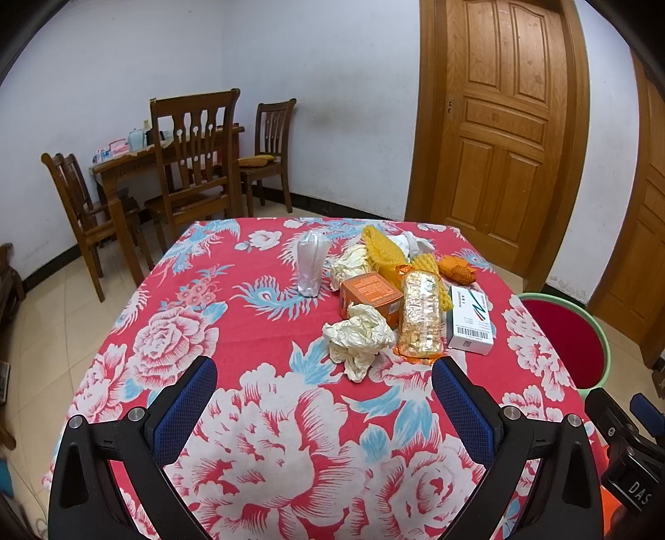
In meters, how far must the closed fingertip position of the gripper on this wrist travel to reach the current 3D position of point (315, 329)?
0.14

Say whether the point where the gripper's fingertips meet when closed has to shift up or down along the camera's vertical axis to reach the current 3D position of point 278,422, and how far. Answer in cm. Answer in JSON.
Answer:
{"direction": "down", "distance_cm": 7.5}

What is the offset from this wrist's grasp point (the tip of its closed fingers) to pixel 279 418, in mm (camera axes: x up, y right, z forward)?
(-72, -37, 53)

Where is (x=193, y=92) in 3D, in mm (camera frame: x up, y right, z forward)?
(1862, -1289, 1715)

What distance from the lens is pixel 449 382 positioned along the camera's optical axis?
0.09 metres

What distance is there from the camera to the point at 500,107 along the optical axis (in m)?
0.96

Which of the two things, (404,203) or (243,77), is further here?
(243,77)

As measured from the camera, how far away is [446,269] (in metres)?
0.34

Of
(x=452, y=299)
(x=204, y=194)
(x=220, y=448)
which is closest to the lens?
(x=220, y=448)

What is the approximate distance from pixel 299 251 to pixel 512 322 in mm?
288

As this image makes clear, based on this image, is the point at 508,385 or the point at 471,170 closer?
the point at 508,385

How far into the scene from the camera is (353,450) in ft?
0.54

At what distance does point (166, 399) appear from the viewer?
0.230 ft

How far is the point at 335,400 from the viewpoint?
19.9 cm

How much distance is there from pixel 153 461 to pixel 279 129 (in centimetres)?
204.5

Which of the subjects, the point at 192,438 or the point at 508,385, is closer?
the point at 192,438

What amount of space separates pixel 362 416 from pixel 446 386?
0.384 ft

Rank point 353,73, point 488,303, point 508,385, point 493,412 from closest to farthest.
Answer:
1. point 493,412
2. point 508,385
3. point 488,303
4. point 353,73

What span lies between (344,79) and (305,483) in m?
1.87

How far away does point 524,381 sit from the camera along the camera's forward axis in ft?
0.65

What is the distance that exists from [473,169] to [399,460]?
1.65 meters

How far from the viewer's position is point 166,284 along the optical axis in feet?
1.05

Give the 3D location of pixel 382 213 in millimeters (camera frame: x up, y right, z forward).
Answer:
(473, 378, 1647)

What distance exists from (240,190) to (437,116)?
4.084ft

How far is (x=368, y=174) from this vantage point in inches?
61.51

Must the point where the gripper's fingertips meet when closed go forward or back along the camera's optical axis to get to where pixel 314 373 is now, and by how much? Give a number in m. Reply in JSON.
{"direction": "forward", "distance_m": 0.091}

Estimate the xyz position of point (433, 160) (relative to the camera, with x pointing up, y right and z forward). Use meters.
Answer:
(0.754, 0.655, 1.342)
